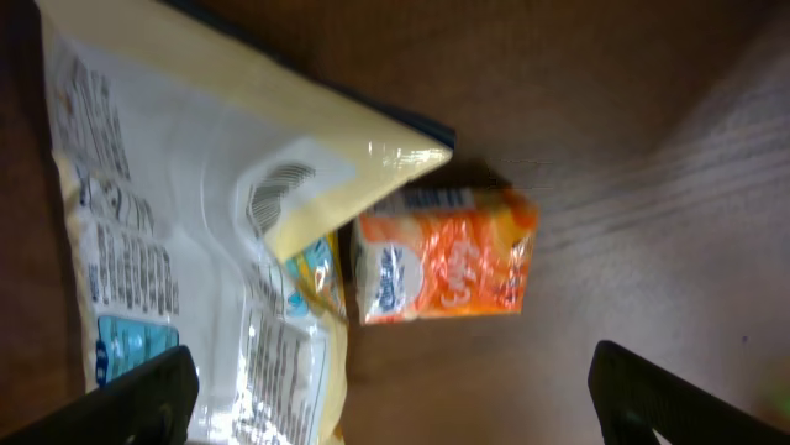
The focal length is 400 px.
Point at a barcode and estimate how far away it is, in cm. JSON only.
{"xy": [289, 174], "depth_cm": 11.1}
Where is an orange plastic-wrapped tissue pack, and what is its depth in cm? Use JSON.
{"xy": [442, 240], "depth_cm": 15.9}
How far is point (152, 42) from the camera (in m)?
0.101
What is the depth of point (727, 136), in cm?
18.4
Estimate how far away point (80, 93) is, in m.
0.106
